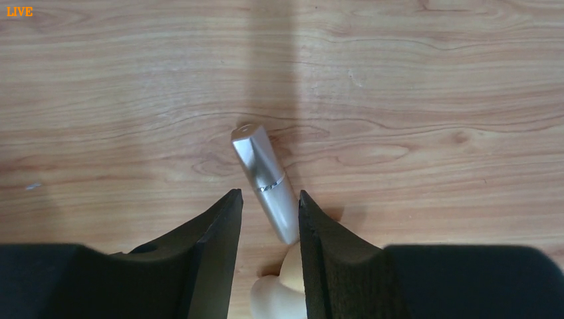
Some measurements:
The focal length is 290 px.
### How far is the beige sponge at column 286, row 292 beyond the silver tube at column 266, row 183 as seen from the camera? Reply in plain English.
It's 1.8 inches farther away.

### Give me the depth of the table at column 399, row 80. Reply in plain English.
Approximately 5.9 inches.

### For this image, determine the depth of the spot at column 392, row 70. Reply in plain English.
The depth is 5.8 inches.

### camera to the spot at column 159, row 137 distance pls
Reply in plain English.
6.3 inches, roughly.

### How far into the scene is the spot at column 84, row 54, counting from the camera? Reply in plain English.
Approximately 5.3 inches.

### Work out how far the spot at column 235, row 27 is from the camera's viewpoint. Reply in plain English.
Roughly 5.2 inches.

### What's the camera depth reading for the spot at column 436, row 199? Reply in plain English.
Depth: 7.7 inches.

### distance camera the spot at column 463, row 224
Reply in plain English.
8.2 inches, roughly.

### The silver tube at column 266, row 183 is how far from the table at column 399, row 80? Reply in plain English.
Roughly 3.5 inches.

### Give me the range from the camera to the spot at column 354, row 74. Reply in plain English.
Approximately 5.8 inches.

